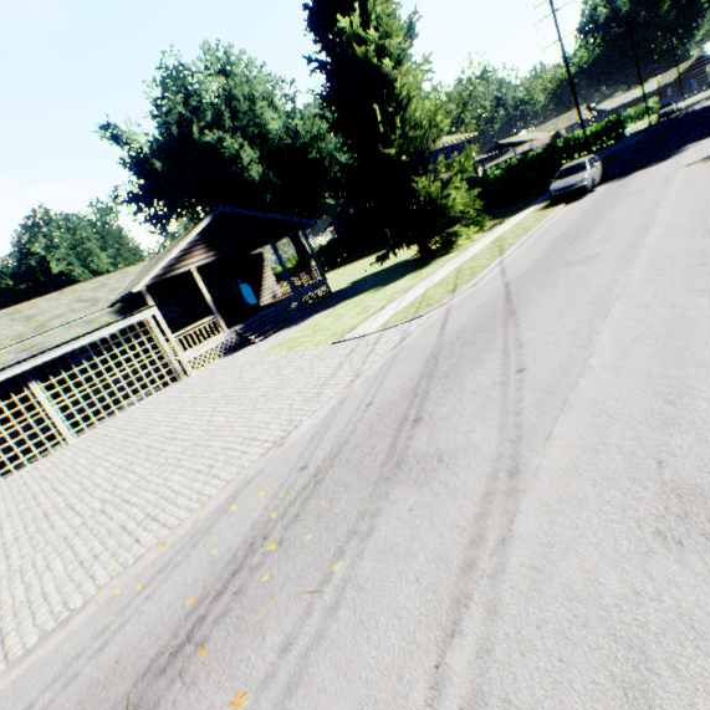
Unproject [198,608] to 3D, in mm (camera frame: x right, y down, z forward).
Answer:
(-1695, 2735, 4442)

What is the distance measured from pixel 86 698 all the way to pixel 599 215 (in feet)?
56.5

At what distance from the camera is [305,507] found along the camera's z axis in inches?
209

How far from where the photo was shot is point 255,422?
898 cm

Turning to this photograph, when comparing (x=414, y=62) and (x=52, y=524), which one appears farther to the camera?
(x=414, y=62)

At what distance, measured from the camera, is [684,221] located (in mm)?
9475

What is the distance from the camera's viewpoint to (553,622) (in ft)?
9.36

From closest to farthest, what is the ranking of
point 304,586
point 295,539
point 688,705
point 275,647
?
point 688,705 < point 275,647 < point 304,586 < point 295,539

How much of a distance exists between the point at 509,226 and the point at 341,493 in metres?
18.4

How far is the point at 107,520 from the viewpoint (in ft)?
24.7

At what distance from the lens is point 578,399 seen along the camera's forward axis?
498cm

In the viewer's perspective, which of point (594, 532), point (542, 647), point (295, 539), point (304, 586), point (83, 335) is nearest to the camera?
point (542, 647)

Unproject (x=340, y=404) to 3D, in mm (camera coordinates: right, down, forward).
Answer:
(-295, 974, 7982)

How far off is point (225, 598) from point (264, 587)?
1.55 ft

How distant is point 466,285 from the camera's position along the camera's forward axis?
40.3ft

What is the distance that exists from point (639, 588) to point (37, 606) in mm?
7372

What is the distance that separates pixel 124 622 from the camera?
475 cm

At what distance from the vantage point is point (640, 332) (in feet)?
19.0

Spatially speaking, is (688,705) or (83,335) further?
(83,335)

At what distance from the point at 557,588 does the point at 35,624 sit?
6.47m

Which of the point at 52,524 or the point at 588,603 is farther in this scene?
the point at 52,524

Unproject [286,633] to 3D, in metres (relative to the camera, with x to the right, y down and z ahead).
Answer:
(-0.61, 2.49, 3.69)

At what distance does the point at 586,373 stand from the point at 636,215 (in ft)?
31.3
